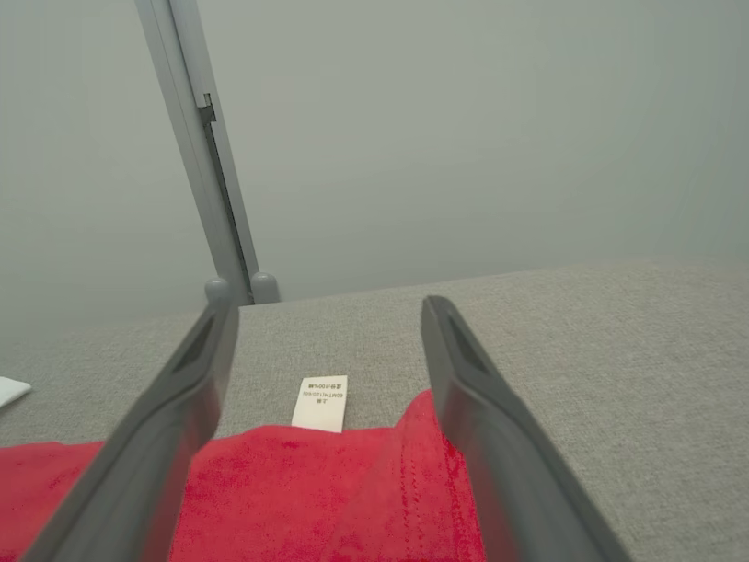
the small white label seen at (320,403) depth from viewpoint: 23.1 cm
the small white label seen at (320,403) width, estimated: 2.5 cm
